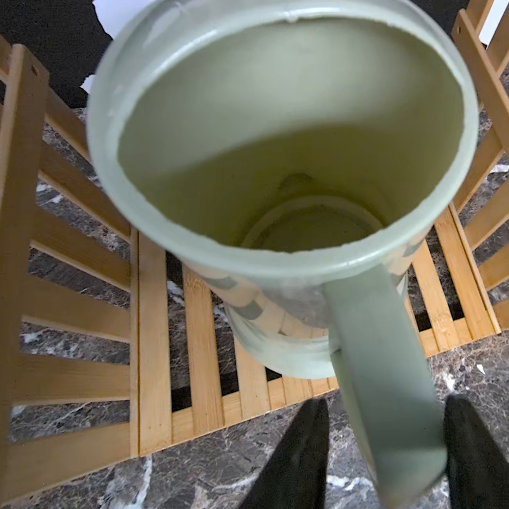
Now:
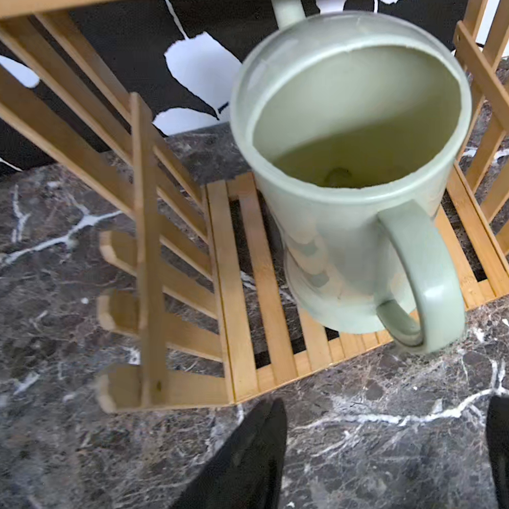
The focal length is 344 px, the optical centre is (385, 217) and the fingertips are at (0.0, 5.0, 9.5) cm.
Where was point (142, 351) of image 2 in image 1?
out of view
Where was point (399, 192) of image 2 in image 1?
[355, 262]
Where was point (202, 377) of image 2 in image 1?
[87, 433]
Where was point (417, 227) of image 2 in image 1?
[375, 314]
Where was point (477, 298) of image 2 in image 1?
[451, 340]
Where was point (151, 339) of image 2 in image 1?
out of view
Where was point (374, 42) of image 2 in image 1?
[345, 11]
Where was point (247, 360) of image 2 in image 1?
[162, 400]
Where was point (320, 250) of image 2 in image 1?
[243, 284]
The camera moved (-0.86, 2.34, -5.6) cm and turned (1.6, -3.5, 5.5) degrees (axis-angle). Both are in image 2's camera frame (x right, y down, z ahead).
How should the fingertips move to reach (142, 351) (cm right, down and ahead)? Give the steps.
Same point in image 1: out of view, so can't triangulate
Estimated depth ≈ 18.7 cm
Right of the camera ≈ -13.2 cm
Down from the camera ≈ 6.8 cm
Offset = (right, down, depth) - fingertips = (-13.2, 6.8, 18.7) - (0.0, 5.0, 9.5) = (-13.2, 1.8, 9.2) cm
Is that point where the fingertips would close? no
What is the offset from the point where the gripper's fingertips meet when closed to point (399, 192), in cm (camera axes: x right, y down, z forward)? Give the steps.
Same point in image 1: (355, 262)
Lens distortion: small
Without the rotation = (355, 262) rotated by (-1.6, 3.5, -5.5) degrees = (381, 273)
Shift in y = 273 - 192 = 81 px
Pixels from centre = 273 - 217 = 56 px
Depth = (focal length × move down - pixels from centre × move ahead) / shift = (344 × 2.34 - 56 × (-5.6)) / 81 = (804.96 - (-313.6)) / 81 = 1118.56 / 81 = 13.8 cm
Right of the camera = (x - centre x) × depth / focal length = (399 - 385) × 13.8 / 344 = 0.6 cm
Down from the camera = (y - centre y) × depth / focal length = (192 - 217) × 13.8 / 344 = -1.0 cm
Offset = (right, down, depth) - fingertips = (0.6, -1.0, 13.8) - (0.0, 5.0, 9.5) = (0.6, -6.0, 4.3) cm
Is that point where the fingertips would close? no
